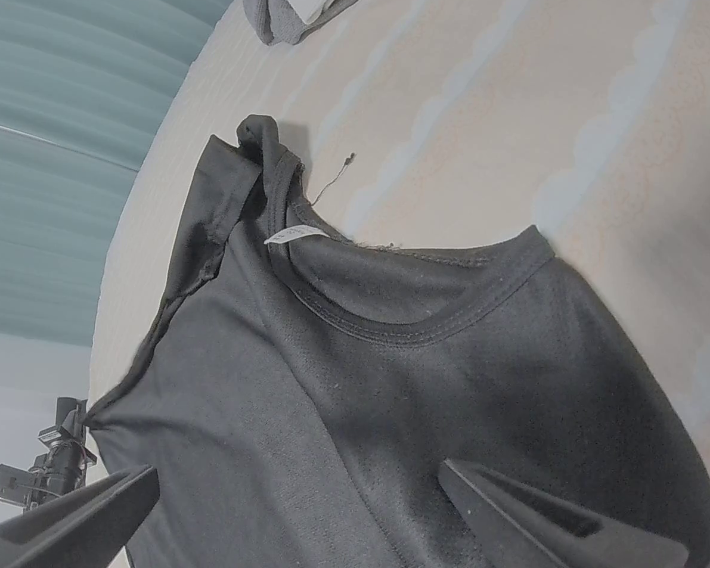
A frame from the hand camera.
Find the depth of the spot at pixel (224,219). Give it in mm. 227 millimeters.
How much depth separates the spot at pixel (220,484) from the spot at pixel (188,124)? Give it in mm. 369 millimeters.
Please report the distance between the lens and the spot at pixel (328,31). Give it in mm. 241 millimeters.
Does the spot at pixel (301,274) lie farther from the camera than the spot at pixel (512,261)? Yes.
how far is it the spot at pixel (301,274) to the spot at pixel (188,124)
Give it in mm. 580 millimeters.
